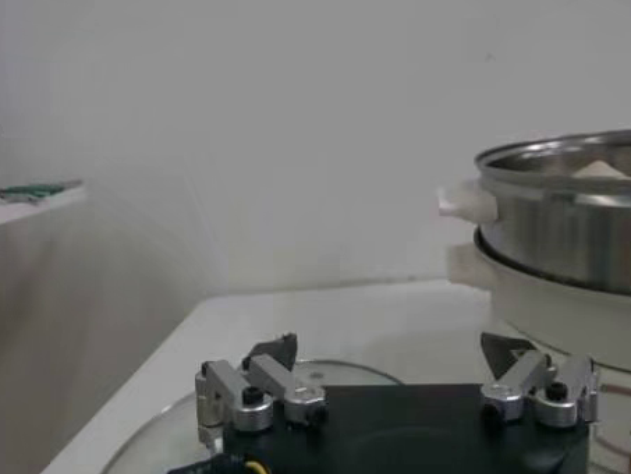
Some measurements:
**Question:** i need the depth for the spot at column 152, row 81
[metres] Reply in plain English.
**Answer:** From where the picture was taken, the spot at column 152, row 81 is about 0.704 m away.

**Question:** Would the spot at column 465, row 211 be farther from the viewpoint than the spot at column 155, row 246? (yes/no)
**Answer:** No.

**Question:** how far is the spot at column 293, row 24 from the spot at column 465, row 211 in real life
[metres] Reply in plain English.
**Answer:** Going straight from the spot at column 465, row 211 to the spot at column 293, row 24 covers 0.431 m.

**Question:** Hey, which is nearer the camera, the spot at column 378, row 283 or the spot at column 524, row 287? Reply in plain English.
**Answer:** Comparing how far the spot at column 378, row 283 and the spot at column 524, row 287 are from the camera, the nearer is the spot at column 524, row 287.

